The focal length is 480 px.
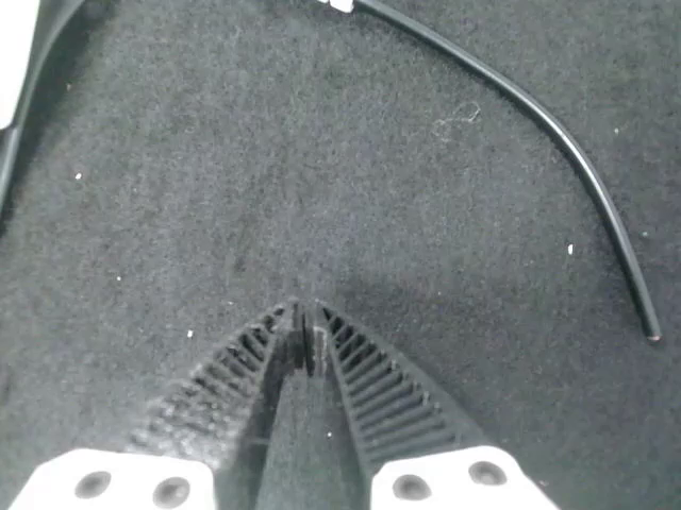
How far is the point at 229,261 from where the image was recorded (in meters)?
0.139

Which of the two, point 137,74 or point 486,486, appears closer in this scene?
point 486,486

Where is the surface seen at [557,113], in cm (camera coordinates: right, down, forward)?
(6.1, -3.7, 13.3)

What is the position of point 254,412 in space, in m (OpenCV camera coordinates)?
(-0.015, 0.031, 0.090)

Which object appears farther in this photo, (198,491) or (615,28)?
(615,28)

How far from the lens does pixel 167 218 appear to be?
140mm

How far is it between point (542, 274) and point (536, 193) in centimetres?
2.2

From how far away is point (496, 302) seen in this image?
0.438ft

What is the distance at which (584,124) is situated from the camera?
0.132 m

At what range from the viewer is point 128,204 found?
0.464 ft

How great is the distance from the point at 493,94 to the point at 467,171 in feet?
0.075

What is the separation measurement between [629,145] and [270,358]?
0.362 ft

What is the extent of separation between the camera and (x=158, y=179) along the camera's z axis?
14.1 cm

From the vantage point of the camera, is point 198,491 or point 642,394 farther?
point 642,394

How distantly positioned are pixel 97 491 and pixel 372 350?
59 millimetres

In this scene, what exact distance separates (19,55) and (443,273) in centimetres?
13.3

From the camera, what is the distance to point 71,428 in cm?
13.9

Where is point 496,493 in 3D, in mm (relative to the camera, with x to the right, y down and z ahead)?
(24, 36, 72)

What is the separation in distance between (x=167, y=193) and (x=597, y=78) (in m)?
0.124

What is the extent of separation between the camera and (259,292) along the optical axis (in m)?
0.138

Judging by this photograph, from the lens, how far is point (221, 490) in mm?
76
